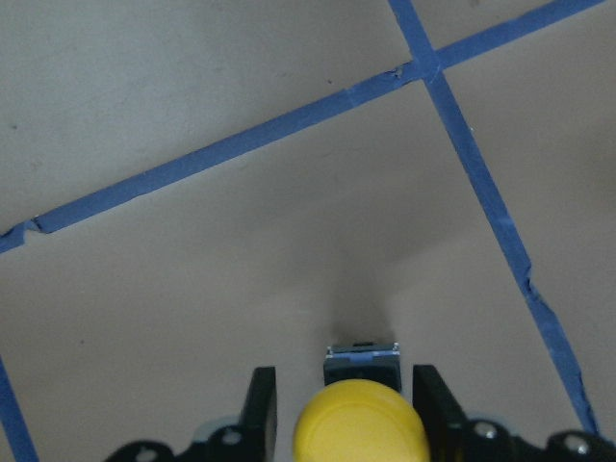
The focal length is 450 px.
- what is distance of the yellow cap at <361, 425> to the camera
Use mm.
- around 126 mm
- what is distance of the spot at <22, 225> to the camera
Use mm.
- around 211 mm
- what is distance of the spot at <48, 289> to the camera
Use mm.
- around 209 mm
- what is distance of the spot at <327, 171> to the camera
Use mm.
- around 209 mm
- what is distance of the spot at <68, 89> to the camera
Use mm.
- around 215 mm
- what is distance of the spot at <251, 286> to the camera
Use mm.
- around 206 mm
